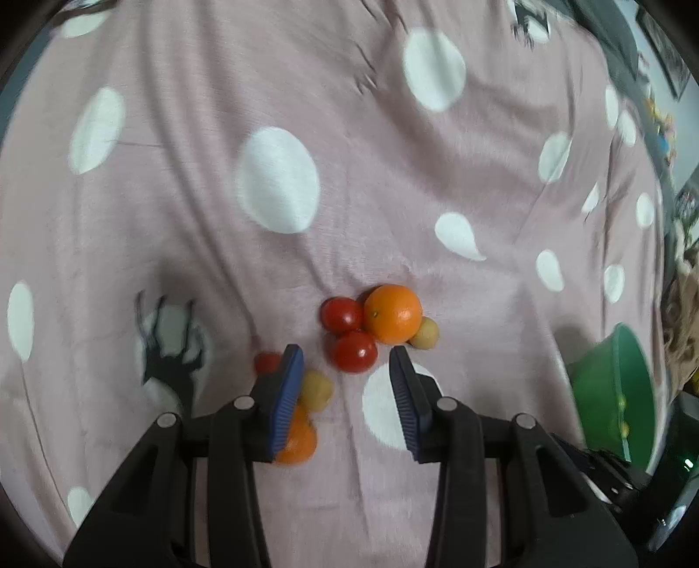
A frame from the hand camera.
**Report the depth value at point column 268, row 289.
Options: 184 millimeters | 305 millimeters | 67 millimeters | 111 millimeters**
184 millimeters

**Say the depth of point column 314, row 494.
Options: 74 millimeters | 244 millimeters | 134 millimeters**
134 millimeters

**Is the distance from the camera to point column 427, row 420 greater than the distance to point column 437, row 375?
Options: Yes | No**
No

**Tell me how much more distant point column 440, row 200 is than point column 281, row 100.
Options: 152 millimeters | 105 millimeters | 220 millimeters | 319 millimeters**
105 millimeters

**How far into the scene is point column 209, row 132, counting from the camera?
Options: 68 millimeters | 534 millimeters | 135 millimeters | 269 millimeters**
135 millimeters

